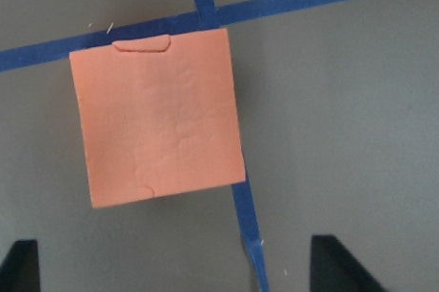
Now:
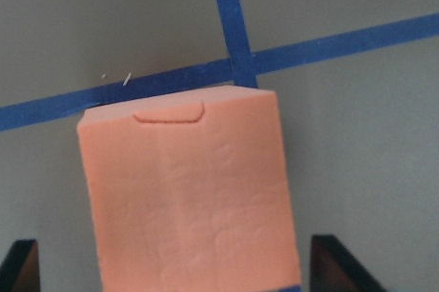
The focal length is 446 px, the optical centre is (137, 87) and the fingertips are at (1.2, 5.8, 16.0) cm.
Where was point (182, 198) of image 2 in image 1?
[152, 112]
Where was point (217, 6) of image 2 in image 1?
out of view
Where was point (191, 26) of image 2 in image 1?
out of view
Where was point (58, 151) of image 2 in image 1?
[51, 88]
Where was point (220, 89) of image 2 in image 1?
[186, 33]
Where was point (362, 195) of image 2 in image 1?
[307, 128]
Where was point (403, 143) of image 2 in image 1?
[343, 85]
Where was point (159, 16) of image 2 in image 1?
out of view
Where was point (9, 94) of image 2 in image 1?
[8, 40]
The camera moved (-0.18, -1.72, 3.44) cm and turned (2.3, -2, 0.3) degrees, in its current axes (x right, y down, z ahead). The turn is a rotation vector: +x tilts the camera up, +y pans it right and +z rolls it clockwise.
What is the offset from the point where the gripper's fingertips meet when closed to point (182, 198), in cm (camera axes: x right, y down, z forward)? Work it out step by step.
Match in image 1: (152, 112)
Lens distortion: small
Without the rotation = (152, 112) rotated by (-2.3, 2, -0.3) degrees = (168, 130)
Disparity in y = 130 − 198 = -68 px
Pixels from centre = 130 − 87 = 43 px
Depth = (focal length × move down − pixels from centre × move ahead) ÷ disparity = (446 × (-1.72) − 43 × 3.44) ÷ (-68) = (-767.12 − 147.92) ÷ (-68) = -915.04 ÷ (-68) = 13.5 cm
Right of the camera = (x − centre x) × depth ÷ focal length = (182 − 137) × 13.5 ÷ 446 = 1.4 cm
Down from the camera = (y − centre y) × depth ÷ focal length = (198 − 87) × 13.5 ÷ 446 = 3.4 cm
Offset = (right, down, depth) − fingertips = (1.4, 3.4, 13.5) − (1.2, 5.8, 16.0) = (0.2, -2.4, -2.5) cm
Would the fingertips close on that exact spot? no
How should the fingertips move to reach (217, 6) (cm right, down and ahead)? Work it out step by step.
Match in image 1: out of view, so can't triangulate
Estimated depth ≈ 19.1 cm
Right of the camera = (x − centre x) × depth ÷ focal length = (217 − 137) × 19.1 ÷ 446 = 3.4 cm
Down from the camera = (y − centre y) × depth ÷ focal length = (6 − 87) × 19.1 ÷ 446 = -3.5 cm
Offset = (right, down, depth) − fingertips = (3.4, -3.5, 19.1) − (1.2, 5.8, 16.0) = (2.2, -9.3, 3.1) cm
Would the fingertips close on that exact spot? no
